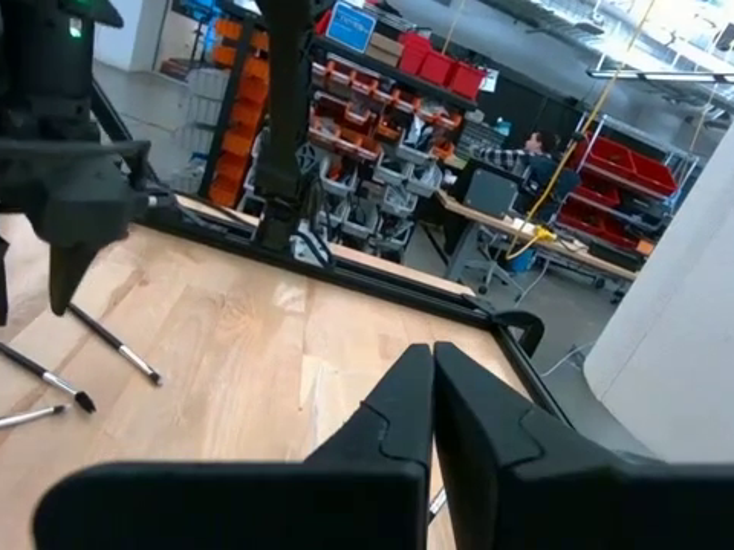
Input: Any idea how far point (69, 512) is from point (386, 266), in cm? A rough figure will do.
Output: My estimate is 81 centimeters.
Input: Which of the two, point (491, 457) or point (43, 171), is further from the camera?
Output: I think point (43, 171).
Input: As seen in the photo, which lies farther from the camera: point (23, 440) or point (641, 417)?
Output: Point (23, 440) sits farther back.
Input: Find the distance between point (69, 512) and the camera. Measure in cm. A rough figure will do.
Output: Somewhere near 4 centimeters.
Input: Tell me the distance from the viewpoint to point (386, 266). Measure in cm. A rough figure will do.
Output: Close to 84 centimeters.
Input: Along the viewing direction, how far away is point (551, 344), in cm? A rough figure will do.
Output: Point (551, 344) sits about 298 centimeters away.
